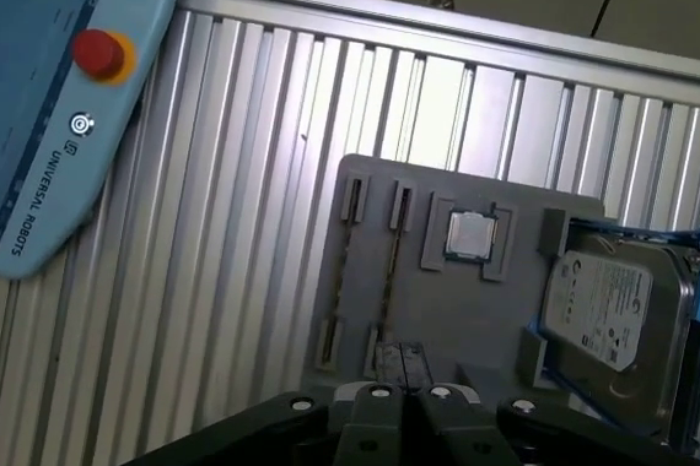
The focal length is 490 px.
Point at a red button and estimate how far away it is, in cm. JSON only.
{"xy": [98, 53], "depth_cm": 30.9}
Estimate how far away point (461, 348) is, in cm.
36.8
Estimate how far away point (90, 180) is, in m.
0.33
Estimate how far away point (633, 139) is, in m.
0.38
